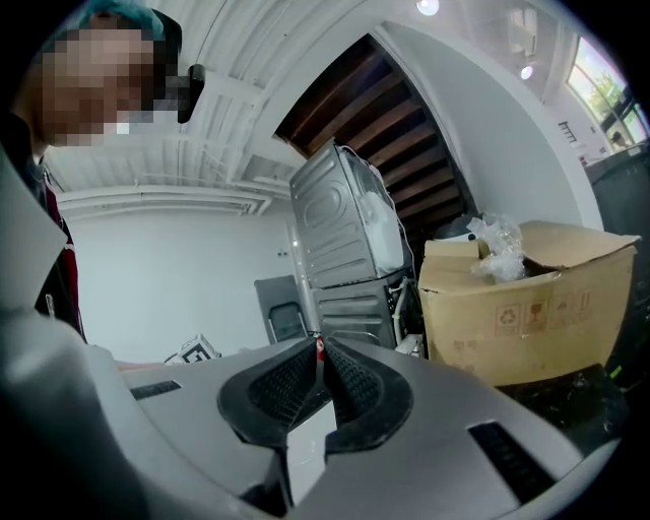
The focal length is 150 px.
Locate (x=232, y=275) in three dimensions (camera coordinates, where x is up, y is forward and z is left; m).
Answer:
(-0.233, 1.936, 1.294)

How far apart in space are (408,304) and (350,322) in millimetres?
319

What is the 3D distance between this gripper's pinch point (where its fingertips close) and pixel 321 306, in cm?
87.0

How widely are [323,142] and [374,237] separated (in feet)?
4.213

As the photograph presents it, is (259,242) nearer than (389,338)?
No

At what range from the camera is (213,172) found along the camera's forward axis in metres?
1.638

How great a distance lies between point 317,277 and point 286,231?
2023 millimetres

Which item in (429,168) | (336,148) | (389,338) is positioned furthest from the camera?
(429,168)

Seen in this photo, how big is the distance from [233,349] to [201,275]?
1049 mm

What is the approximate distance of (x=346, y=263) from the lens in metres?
0.785

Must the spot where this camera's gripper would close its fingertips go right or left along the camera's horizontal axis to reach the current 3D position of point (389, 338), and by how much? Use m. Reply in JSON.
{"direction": "right", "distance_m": 0.302}

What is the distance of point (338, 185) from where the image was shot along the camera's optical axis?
0.789 metres

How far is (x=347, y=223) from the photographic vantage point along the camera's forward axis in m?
0.768

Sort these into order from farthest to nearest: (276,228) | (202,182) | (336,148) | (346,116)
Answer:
(276,228) → (202,182) → (346,116) → (336,148)

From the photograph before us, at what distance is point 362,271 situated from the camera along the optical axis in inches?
28.58

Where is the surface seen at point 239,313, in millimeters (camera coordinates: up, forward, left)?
(-729, 1838, 1153)

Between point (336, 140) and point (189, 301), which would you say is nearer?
point (336, 140)

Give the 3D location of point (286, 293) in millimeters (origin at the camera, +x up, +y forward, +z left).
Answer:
(-517, 2260, 583)

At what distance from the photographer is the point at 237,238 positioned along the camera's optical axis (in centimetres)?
213.5

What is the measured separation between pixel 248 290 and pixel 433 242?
7.139 feet

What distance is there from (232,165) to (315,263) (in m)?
1.479

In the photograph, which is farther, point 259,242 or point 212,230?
point 259,242

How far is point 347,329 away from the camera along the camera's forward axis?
0.795 metres

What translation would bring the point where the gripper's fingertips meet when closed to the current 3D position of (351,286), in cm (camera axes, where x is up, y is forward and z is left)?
(-8.9, 66.0, -14.2)

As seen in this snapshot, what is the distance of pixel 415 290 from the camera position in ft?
2.694

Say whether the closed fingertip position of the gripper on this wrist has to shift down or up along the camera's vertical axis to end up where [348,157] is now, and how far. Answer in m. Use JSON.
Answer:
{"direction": "up", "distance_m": 0.658}

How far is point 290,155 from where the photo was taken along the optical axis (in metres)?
1.562
